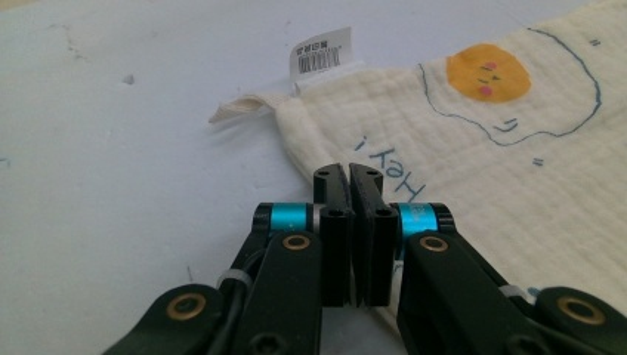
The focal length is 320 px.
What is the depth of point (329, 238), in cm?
7.7
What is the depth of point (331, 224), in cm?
7.6
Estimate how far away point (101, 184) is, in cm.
12.4
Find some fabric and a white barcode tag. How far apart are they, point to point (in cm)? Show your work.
Fabric: pixel (488, 127), depth ≈ 13.2 cm
White barcode tag: pixel (321, 53), depth ≈ 15.1 cm
Offset in the image plane ≈ 7.8 cm
Depth offset = 15.1 − 13.2 = 1.9 cm
Distance = √(offset in the image plane² + depth offset²) = √(7.8² + 1.9²) = 8.0 cm
